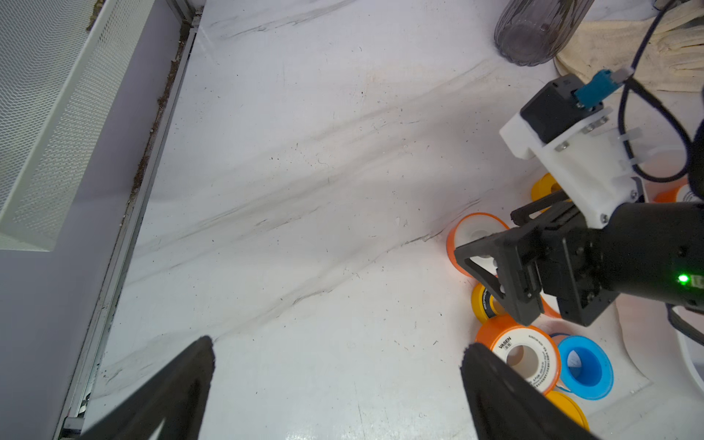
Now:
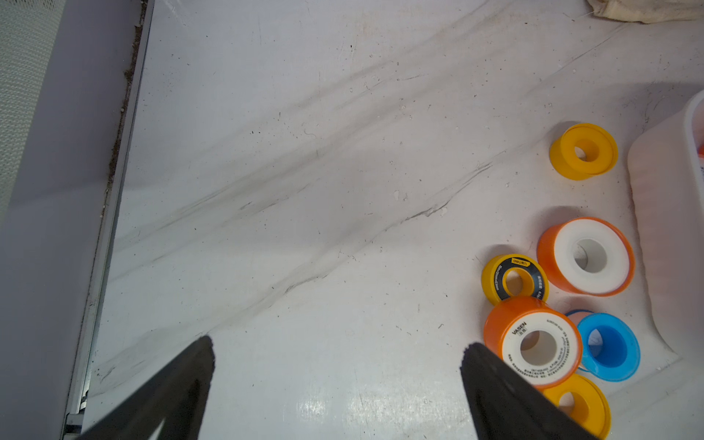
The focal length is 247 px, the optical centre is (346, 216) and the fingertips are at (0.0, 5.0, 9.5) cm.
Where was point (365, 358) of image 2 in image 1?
[365, 370]
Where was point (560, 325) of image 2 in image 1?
[541, 340]
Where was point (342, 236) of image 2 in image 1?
[348, 255]
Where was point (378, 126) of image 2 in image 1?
[383, 161]
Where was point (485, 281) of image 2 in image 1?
[474, 301]
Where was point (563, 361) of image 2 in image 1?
[544, 375]
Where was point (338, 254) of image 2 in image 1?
[344, 271]
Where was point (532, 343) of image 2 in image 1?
[517, 360]
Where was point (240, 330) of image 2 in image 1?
[248, 337]
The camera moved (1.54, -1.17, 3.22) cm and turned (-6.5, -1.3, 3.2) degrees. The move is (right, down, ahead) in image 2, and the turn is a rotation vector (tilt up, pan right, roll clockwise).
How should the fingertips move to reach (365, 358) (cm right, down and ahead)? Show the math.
Same point in image 1: (365, 370)
Lens distortion: small
With the camera's turn undone = (365, 370) rotated by (6.5, 1.3, -3.2) degrees = (377, 332)
Shift in y = 332 - 358 = -26 px
Pixels from centre = 332 - 216 = 116 px
Depth = (focal length × move down - pixels from centre × move ahead) / shift = (247 × (-1.17) - 116 × 3.22) / (-26) = (-288.99 - 373.52) / (-26) = -662.51 / (-26) = 25.5 cm
Right of the camera ≈ 1.9 cm
Down from the camera ≈ 13.7 cm
Offset = (right, down, depth) - fingertips = (1.9, 13.7, 25.5) - (0.0, 5.0, 9.5) = (1.9, 8.7, 16.0) cm
Between the fingers? no
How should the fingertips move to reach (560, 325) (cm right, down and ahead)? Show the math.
Same point in image 1: (541, 340)
Lens distortion: small
With the camera's turn undone = (541, 340) rotated by (6.5, 1.3, -3.2) degrees = (547, 298)
Shift in y = 298 - 325 = -27 px
Pixels from centre = 298 - 216 = 82 px
Depth = (focal length × move down - pixels from centre × move ahead) / shift = (247 × (-1.17) - 82 × 3.22) / (-27) = (-288.99 - 264.04) / (-27) = -553.03 / (-27) = 20.5 cm
Right of the camera ≈ 17.8 cm
Down from the camera ≈ 8.4 cm
Offset = (right, down, depth) - fingertips = (17.8, 8.4, 20.5) - (0.0, 5.0, 9.5) = (17.8, 3.4, 11.0) cm
Between the fingers? no
